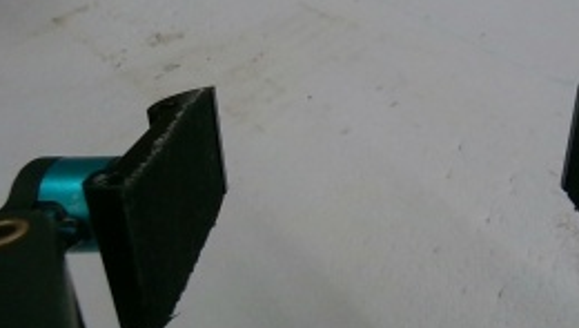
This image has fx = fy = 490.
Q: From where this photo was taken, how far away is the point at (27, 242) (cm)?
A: 7.1cm
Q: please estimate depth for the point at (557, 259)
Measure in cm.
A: 18.1cm
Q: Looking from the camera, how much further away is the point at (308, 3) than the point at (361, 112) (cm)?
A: 7.3cm
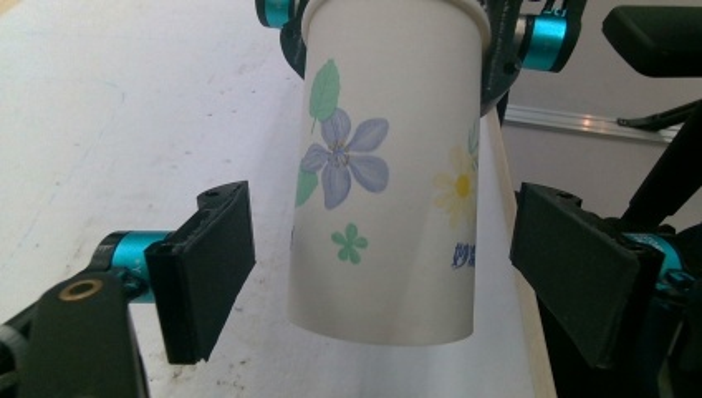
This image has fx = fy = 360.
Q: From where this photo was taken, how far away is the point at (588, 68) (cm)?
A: 114.6cm
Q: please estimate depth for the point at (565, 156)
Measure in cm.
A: 110.7cm
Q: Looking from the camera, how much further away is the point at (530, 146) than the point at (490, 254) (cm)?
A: 91.5cm
